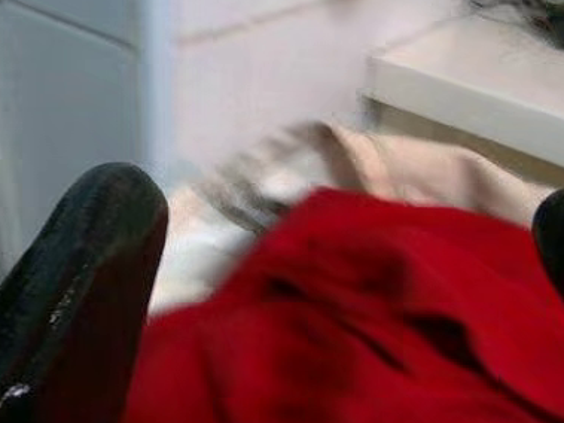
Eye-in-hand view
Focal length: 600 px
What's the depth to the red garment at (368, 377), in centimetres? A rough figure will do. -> 19 cm
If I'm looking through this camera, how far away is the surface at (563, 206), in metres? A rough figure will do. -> 0.09 m
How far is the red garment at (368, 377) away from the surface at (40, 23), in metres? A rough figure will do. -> 0.24 m
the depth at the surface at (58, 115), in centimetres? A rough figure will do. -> 33 cm
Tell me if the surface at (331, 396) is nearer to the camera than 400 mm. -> yes
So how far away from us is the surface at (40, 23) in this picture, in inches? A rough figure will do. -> 12 in
